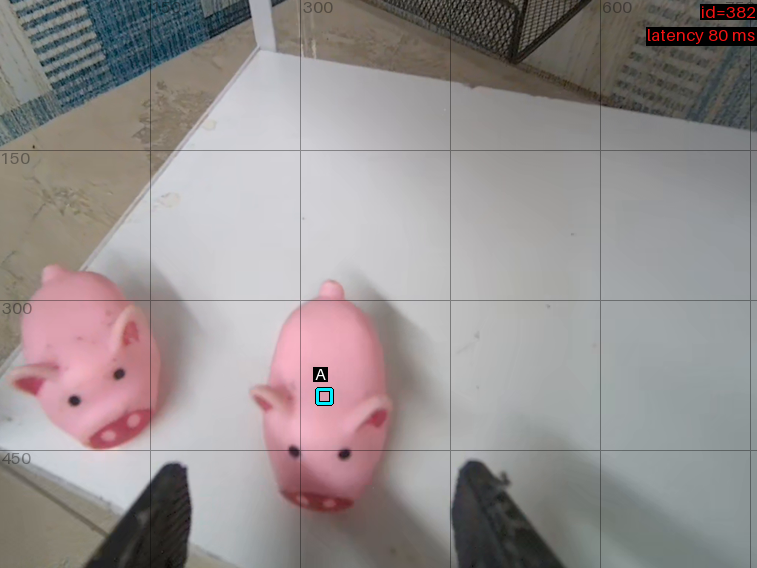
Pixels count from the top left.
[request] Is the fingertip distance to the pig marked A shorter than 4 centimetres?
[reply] yes
